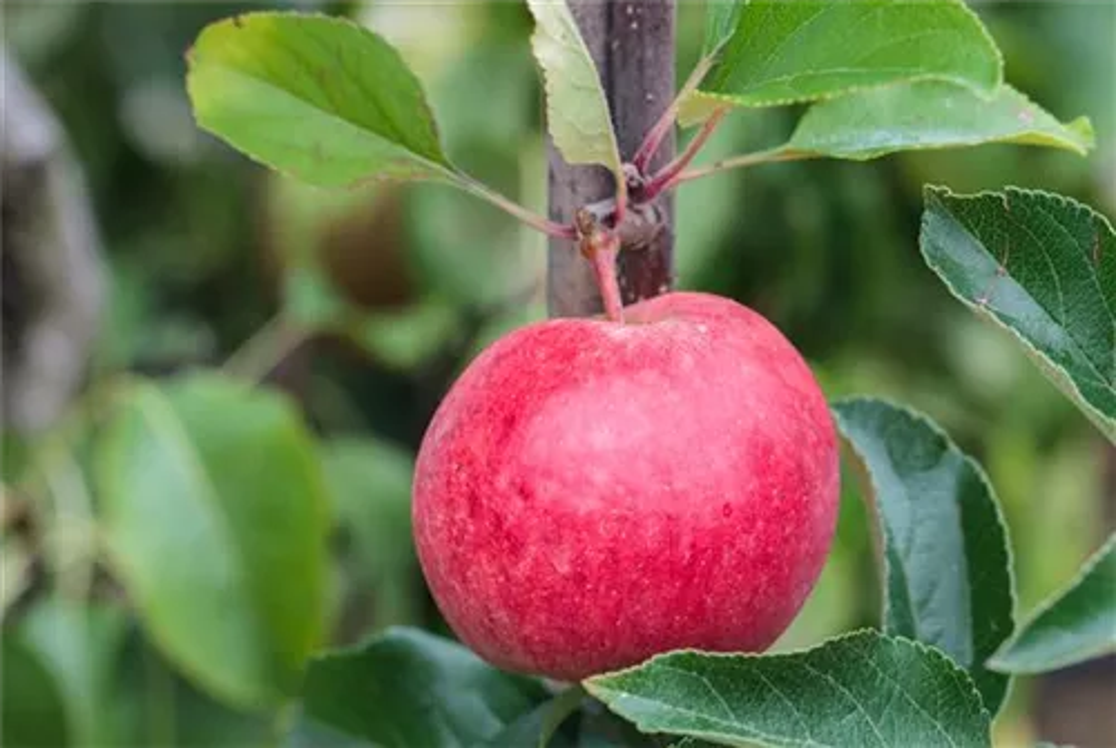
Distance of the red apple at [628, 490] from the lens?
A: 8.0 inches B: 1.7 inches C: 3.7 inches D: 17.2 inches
D
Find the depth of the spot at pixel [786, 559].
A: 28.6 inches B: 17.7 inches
B
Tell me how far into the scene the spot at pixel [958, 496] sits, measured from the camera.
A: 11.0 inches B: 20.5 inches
B
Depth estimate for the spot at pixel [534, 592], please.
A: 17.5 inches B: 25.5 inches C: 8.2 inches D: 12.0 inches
A
